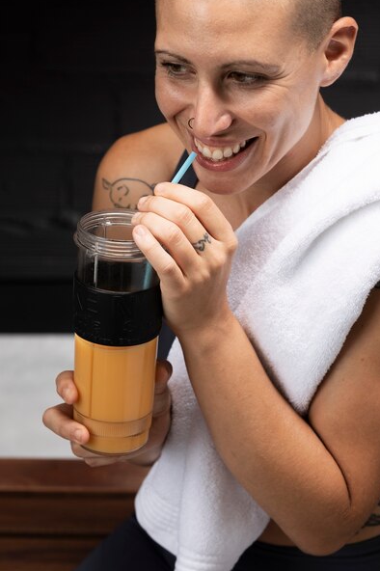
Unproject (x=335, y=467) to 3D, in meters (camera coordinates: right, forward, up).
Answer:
(0.16, 1.00, -0.20)

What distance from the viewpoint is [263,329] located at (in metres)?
1.04

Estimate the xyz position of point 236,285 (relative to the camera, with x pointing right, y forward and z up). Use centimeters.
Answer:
(6, 110, 0)

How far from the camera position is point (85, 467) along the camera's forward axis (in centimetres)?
161

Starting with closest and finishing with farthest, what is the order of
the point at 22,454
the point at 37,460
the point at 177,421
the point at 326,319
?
the point at 326,319
the point at 177,421
the point at 37,460
the point at 22,454

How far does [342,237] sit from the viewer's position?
38.4 inches

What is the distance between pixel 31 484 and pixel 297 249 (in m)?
0.81

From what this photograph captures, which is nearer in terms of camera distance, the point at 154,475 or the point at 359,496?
the point at 359,496

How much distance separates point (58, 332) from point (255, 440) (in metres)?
1.63

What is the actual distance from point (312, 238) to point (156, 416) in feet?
1.08

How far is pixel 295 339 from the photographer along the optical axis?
1.01 meters

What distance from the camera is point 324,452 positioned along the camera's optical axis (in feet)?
3.28

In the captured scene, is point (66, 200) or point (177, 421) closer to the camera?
point (177, 421)

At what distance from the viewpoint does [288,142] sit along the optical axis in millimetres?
983

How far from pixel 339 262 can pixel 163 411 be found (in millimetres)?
320

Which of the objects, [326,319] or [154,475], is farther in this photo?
[154,475]

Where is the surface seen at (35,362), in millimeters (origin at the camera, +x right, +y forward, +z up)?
(-417, 2443, -206)

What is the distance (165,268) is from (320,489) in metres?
0.33

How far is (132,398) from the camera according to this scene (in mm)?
965

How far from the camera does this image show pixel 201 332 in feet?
3.07

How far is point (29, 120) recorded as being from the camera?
222 centimetres

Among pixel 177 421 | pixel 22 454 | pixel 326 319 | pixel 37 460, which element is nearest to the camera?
pixel 326 319

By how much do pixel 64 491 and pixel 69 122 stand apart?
1.01 m
